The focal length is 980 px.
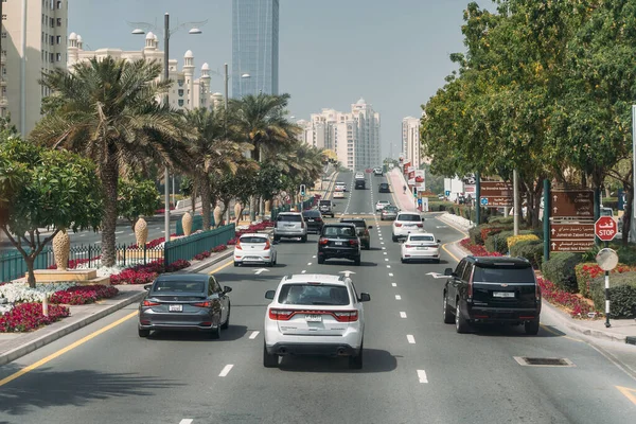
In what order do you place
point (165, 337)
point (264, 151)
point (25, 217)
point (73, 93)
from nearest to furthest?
point (165, 337) → point (25, 217) → point (73, 93) → point (264, 151)

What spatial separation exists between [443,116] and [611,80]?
19113 mm

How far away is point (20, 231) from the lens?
26.5 metres

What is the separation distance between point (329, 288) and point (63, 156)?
13568 millimetres

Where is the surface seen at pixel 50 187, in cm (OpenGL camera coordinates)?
(-714, 66, -2608)

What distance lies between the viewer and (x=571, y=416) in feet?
43.3

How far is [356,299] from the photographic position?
1738 cm

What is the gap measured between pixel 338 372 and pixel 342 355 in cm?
30

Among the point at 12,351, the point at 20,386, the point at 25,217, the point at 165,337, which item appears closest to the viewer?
the point at 20,386

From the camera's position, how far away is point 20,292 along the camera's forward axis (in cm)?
2666

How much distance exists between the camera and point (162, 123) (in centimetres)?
3428

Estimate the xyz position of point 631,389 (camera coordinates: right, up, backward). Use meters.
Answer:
(4.94, -2.80, -15.40)

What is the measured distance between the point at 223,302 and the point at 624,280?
10.1 meters

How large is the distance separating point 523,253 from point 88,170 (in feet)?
57.5

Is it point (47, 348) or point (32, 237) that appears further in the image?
point (32, 237)

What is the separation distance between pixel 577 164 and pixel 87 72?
1709 cm

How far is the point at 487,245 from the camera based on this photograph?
159 feet

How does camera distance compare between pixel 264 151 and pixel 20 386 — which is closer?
pixel 20 386

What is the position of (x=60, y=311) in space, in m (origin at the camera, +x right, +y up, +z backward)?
(-6.11, -2.36, -23.23)

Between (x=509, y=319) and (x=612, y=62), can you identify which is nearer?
(x=509, y=319)

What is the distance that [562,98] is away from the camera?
31906 mm

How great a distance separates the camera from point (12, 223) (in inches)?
1033

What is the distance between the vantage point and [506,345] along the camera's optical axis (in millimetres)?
20547
